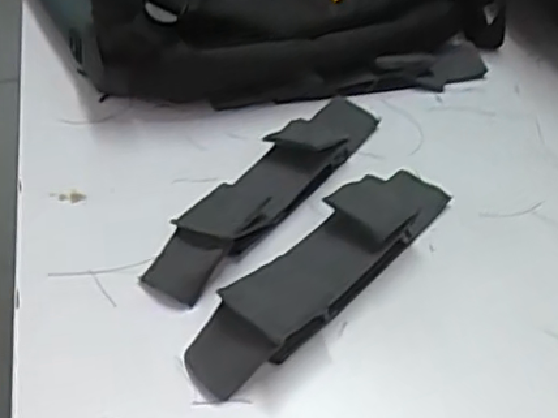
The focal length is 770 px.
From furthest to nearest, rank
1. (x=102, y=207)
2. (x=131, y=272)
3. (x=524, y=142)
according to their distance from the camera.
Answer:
(x=524, y=142)
(x=102, y=207)
(x=131, y=272)

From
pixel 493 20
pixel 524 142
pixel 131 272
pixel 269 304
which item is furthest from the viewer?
pixel 493 20

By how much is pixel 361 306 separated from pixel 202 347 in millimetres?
101

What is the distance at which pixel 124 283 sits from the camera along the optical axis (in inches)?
18.55

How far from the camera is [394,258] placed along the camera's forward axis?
1.616ft

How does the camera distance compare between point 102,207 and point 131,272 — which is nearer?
point 131,272

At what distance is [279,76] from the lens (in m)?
0.619

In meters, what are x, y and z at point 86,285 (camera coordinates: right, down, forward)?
(-0.119, 0.047, 0.472)

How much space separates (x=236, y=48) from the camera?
1.944 ft

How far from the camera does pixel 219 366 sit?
41.3 centimetres

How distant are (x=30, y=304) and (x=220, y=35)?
9.88 inches

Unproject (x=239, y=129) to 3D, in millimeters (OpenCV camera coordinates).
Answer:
(-31, -61, 589)

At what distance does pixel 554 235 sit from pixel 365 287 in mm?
146

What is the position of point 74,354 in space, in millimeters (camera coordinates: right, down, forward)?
(-115, 82, 431)

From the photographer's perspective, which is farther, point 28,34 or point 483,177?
point 28,34

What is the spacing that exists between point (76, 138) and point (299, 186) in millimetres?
188

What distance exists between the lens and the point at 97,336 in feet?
1.459

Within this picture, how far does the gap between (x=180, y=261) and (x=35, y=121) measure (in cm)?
20.7

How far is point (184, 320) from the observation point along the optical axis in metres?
0.447

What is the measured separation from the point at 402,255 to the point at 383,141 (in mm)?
124

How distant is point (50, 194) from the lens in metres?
0.537

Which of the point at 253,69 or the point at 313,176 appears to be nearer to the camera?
the point at 313,176

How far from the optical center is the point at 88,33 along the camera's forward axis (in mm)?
634
